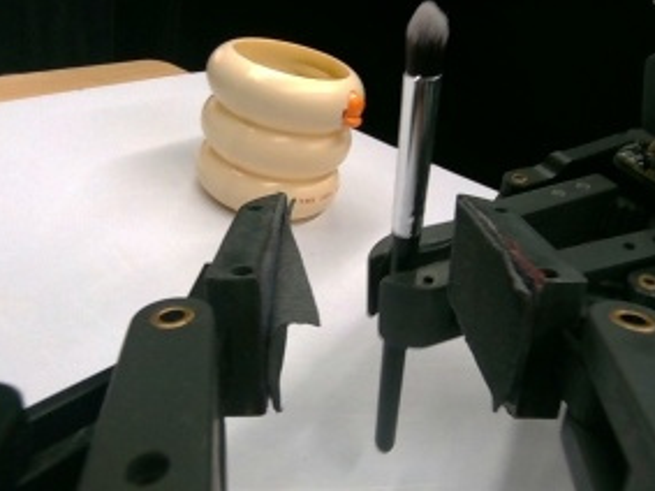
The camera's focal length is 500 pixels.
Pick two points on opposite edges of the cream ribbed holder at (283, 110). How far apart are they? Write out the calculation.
Physical size ~ 9.5 cm
Opposite edges: (203, 116), (349, 139)
Size in the image = sqrt((349 - 203)**2 + (139 - 116)**2) = 148 px
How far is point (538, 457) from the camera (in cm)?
22.9
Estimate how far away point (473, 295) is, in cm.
9.2
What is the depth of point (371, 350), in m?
0.26
